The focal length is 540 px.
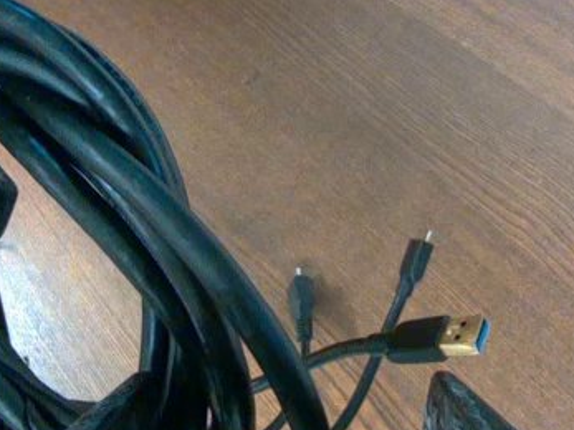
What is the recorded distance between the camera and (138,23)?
0.49 meters

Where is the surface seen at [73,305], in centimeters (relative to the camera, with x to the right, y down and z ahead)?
(-14.9, 6.3, 37.6)

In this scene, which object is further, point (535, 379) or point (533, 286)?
point (533, 286)

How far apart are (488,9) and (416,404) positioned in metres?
0.33

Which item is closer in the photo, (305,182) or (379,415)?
(379,415)

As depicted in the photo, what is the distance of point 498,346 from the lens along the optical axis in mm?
327

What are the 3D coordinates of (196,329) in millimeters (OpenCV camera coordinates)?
(-15, 19, 89)

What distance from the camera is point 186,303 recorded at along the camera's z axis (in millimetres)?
88

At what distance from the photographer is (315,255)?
369mm

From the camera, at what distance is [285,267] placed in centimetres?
36.8

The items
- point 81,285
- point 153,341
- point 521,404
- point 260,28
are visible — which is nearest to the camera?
point 153,341

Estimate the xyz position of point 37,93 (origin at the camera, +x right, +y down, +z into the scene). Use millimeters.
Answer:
(-41, -20, 88)

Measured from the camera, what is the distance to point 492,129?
0.39 meters

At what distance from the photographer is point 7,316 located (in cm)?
37.9

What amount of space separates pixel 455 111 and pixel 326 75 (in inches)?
4.19

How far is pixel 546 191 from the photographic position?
0.37 metres

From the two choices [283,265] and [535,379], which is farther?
[283,265]

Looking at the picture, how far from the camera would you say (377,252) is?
0.36 m

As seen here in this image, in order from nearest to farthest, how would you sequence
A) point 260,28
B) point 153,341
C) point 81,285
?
point 153,341
point 81,285
point 260,28

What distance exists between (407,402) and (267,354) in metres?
0.26

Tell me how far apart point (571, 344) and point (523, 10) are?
0.900 feet

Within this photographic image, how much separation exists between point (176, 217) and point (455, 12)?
1.419 feet
